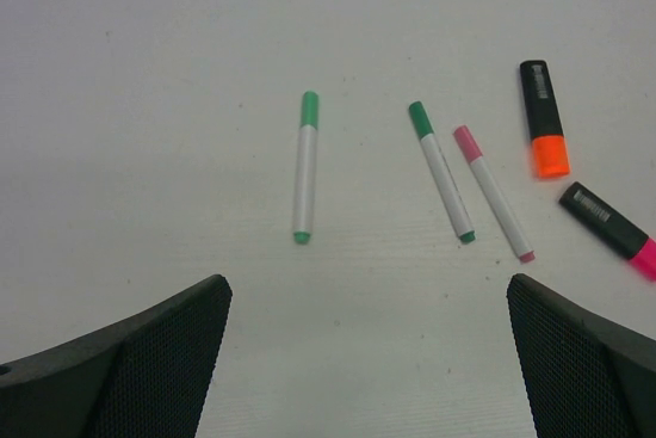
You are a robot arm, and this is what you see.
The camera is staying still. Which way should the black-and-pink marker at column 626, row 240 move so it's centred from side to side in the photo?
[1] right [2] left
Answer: [2] left
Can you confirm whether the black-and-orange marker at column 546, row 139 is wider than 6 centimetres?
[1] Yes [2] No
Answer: [2] No
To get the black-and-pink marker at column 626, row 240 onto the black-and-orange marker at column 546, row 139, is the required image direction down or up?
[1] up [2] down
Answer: [1] up
